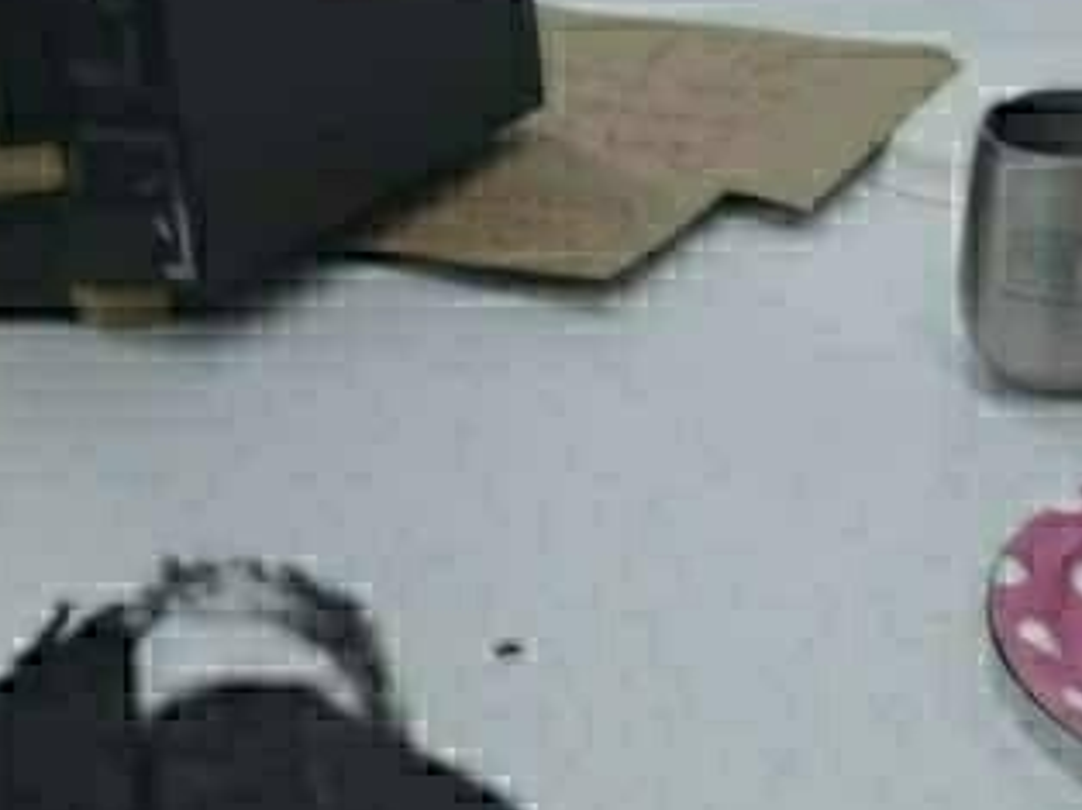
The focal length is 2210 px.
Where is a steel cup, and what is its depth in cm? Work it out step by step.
Position in the image: (1080, 243)
Opposite edges: (1070, 395), (1080, 89)
Span in pixels = √((1080 - 1070)² + (395 - 89)²) = 306 px
Real span ≈ 12.3 cm
Distance = focal length × real span / span in pixels = 2210 × 12.3 / 306 = 88.8 cm
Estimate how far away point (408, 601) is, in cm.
79.8
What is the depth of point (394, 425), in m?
0.909
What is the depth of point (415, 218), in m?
1.052
